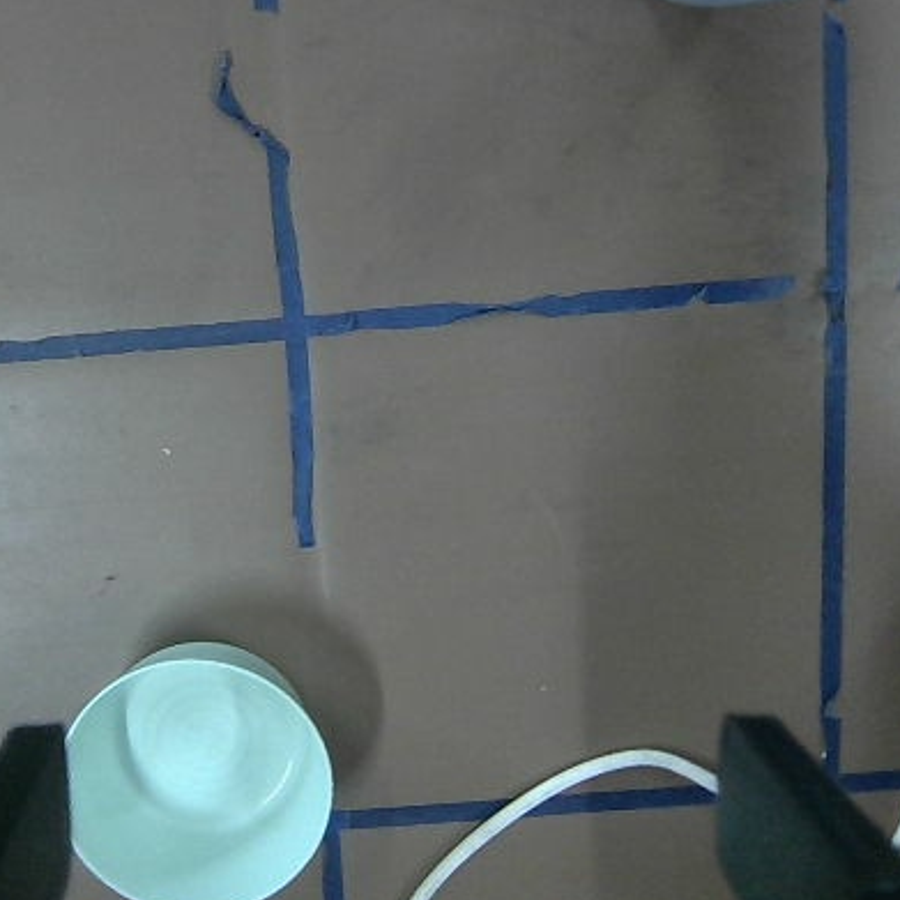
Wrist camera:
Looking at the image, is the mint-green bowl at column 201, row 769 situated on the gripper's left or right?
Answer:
left
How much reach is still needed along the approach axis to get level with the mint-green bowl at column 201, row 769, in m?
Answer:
0.326
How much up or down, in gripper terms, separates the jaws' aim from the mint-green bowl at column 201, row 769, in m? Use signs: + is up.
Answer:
-0.166
